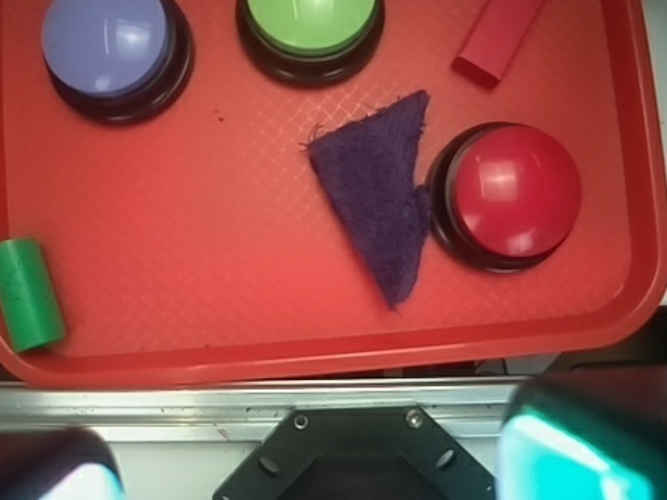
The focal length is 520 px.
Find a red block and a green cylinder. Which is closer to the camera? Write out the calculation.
Red block: pixel (505, 10), depth ≈ 30.5 cm
Green cylinder: pixel (25, 293), depth ≈ 27.6 cm
Comparison: 27.6 < 30.5
Closer: green cylinder
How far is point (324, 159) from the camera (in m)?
0.29
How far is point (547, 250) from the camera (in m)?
0.29
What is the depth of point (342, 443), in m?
0.27
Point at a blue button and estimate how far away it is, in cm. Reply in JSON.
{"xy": [108, 38], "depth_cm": 27.3}
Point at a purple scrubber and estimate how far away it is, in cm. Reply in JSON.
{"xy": [379, 198], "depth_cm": 28.8}
